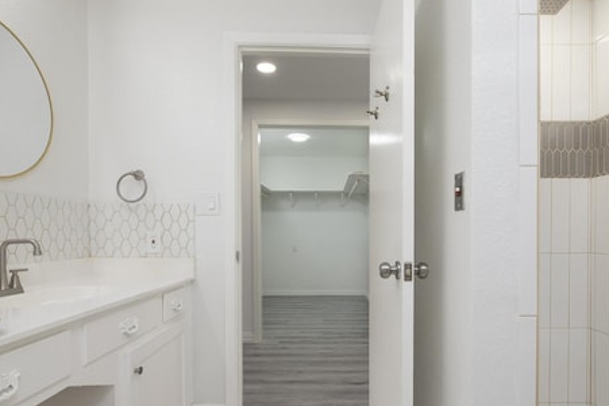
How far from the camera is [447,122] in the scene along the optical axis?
3.78ft

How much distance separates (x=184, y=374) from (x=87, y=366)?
0.81 metres

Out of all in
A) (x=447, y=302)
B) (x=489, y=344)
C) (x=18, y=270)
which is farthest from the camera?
(x=18, y=270)

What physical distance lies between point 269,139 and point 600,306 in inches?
194

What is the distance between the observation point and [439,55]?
1.27m

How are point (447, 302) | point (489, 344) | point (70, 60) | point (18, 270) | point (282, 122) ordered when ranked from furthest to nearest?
point (282, 122), point (70, 60), point (18, 270), point (447, 302), point (489, 344)

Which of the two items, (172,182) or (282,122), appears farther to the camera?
(282,122)

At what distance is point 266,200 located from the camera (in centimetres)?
665

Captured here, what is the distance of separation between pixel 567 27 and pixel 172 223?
2.43m

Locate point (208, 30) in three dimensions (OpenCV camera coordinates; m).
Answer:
(-0.52, -0.95, 2.16)

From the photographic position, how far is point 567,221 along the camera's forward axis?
6.15 ft

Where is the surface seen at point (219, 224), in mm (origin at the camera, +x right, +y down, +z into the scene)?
(-466, 130, 2073)

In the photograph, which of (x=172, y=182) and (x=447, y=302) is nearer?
(x=447, y=302)

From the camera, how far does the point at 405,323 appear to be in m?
1.08

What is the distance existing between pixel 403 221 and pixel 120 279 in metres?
1.56

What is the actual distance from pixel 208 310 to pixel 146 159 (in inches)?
35.7

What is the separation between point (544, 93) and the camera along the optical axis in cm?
195

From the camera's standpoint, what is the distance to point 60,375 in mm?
1041

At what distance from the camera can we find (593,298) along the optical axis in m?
1.81

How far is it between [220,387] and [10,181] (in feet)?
4.56

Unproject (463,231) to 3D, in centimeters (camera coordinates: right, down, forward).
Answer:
(44, 8, 98)

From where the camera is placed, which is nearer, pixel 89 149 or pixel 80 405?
pixel 80 405

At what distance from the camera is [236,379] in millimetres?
1980
